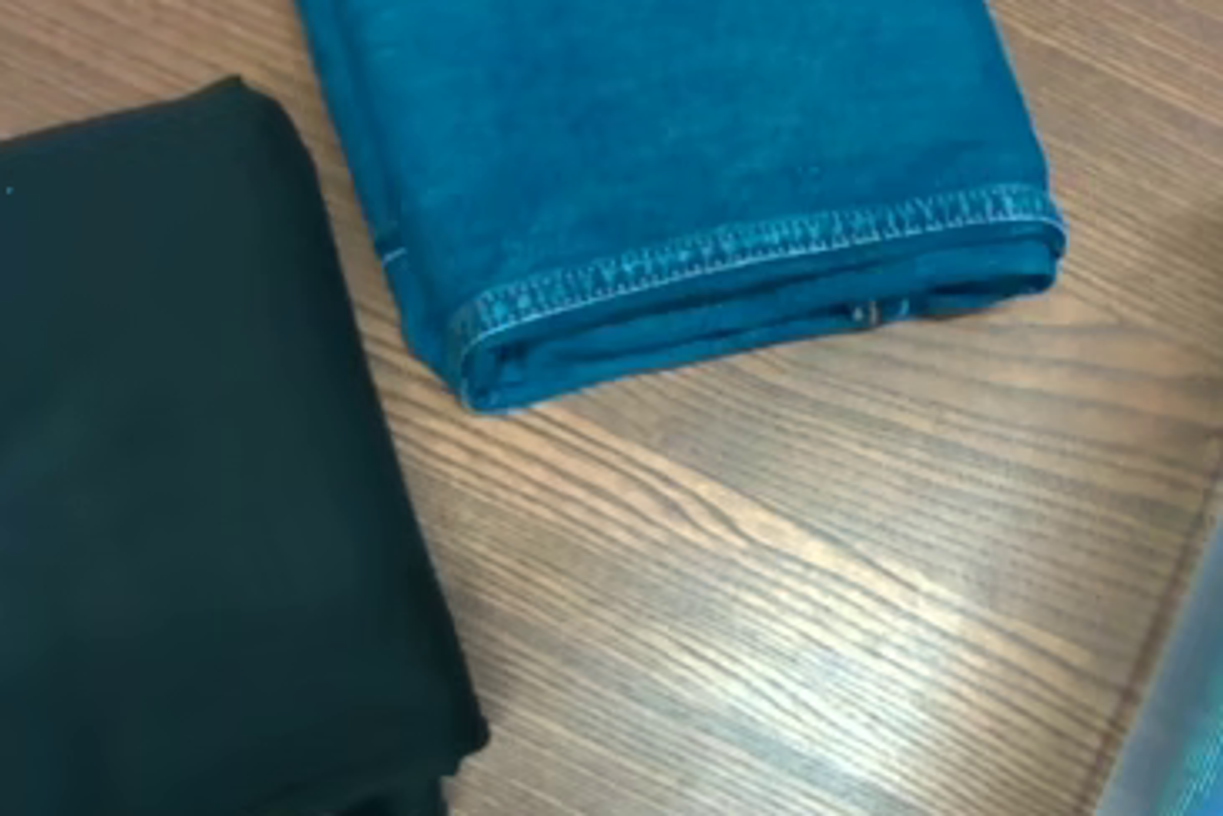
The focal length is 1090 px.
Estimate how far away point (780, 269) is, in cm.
33.2
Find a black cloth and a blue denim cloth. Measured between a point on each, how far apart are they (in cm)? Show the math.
Black cloth: pixel (175, 623), depth ≈ 30.8 cm
Blue denim cloth: pixel (693, 148), depth ≈ 32.8 cm
Gap across the image ≈ 20.5 cm
Depth gap = 32.8 - 30.8 = 2.0 cm
Total distance = √(gap across the image² + depth gap²) = √(20.5² + 2.0²) = 20.6 cm
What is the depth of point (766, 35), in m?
0.34
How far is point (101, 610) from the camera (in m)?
0.31
